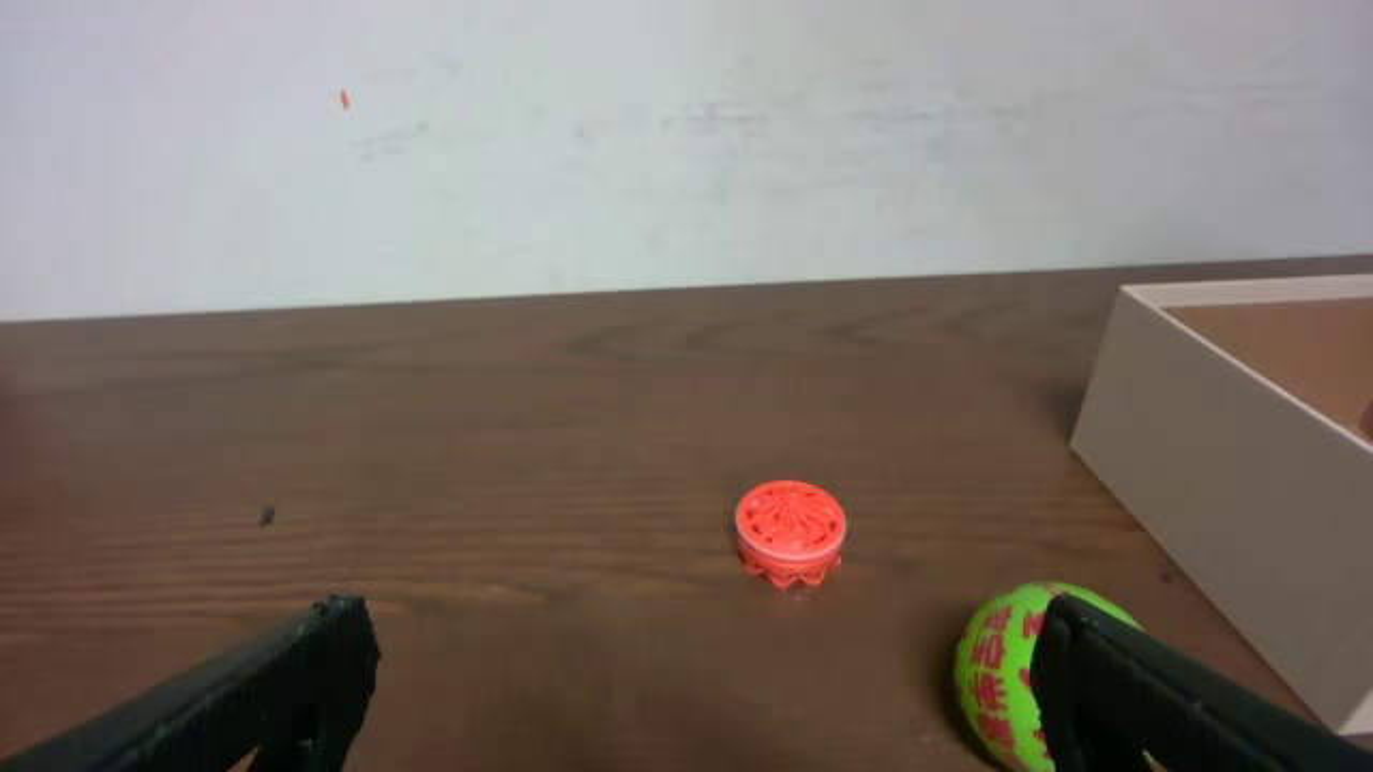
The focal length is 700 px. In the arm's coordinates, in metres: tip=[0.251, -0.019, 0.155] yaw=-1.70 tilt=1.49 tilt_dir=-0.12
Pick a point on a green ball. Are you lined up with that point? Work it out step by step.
Green ball: pixel (998, 633)
Spot straight below the gripper: below the image
Gap right in the image ≈ 0.103 m
Gap up in the image ≈ 0.095 m
Image right, in the arm's axes = (cos(yaw), sin(yaw)) = (cos(-1.70), sin(-1.70)) = (-0.129, -0.992)
Image up, in the arm's axes = (-sin(yaw), cos(yaw)) = (0.992, -0.129)
Move = gap right × image right + gap up × image up = 0.103 × (-0.129, -0.992) + 0.095 × (0.992, -0.129) = (0.081, -0.114) m
Goal = tip + move = (0.251, -0.019) + (0.081, -0.114) = (0.332, -0.133) m
Length of the move = √(0.081² + (-0.114)²) = 0.140 m
Lined up (within 0.02 m)? 0.140 ≥ 0.02, so no
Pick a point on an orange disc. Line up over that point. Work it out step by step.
Orange disc: pixel (788, 515)
Spot straight below the gripper: below the image
Gap right in the image ≈ 0.044 m
Gap up in the image ≈ 0.191 m
Image right, in the arm's axes = (cos(yaw), sin(yaw)) = (cos(-1.70), sin(-1.70)) = (-0.129, -0.992)
Image up, in the arm's axes = (-sin(yaw), cos(yaw)) = (0.992, -0.129)
Move = gap right × image right + gap up × image up = 0.044 × (-0.129, -0.992) + 0.191 × (0.992, -0.129) = (0.184, -0.068) m
Goal = tip + move = (0.251, -0.019) + (0.184, -0.068) = (0.435, -0.087) m
Length of the move = √(0.184² + (-0.068)²) = 0.196 m
Lined up before moving (within 0.02 m)? 0.196 ≥ 0.02, so no
